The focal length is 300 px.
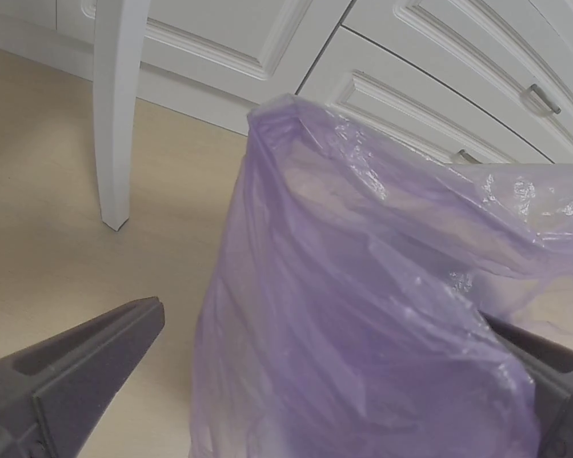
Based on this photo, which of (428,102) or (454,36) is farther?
(428,102)

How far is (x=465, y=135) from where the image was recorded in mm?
483

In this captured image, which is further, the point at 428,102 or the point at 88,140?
the point at 428,102

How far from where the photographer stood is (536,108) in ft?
1.337

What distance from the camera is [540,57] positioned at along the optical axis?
0.322 m

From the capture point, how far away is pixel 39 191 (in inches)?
12.55

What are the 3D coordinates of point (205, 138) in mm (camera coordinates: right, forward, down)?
(-141, 482, -151)

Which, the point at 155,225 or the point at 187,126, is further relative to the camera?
the point at 187,126

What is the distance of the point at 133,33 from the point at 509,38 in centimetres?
48.5

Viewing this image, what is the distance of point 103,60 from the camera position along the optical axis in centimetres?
15.8

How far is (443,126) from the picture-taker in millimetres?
469

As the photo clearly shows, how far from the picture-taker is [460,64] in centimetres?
35.6

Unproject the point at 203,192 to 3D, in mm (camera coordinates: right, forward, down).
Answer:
(-125, 435, -52)

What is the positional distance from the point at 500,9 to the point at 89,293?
638mm

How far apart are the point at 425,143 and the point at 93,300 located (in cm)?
57.4

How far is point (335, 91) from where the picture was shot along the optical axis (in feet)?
1.375

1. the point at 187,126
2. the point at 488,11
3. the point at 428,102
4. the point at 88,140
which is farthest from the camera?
the point at 187,126

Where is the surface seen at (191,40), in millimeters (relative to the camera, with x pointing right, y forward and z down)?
(-140, 352, -260)

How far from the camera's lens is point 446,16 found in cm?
29.5

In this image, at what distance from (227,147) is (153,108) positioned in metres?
0.150

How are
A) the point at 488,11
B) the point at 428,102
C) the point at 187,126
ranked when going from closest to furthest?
the point at 488,11, the point at 428,102, the point at 187,126

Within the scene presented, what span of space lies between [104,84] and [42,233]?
23.8 cm

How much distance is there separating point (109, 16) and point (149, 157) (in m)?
0.303
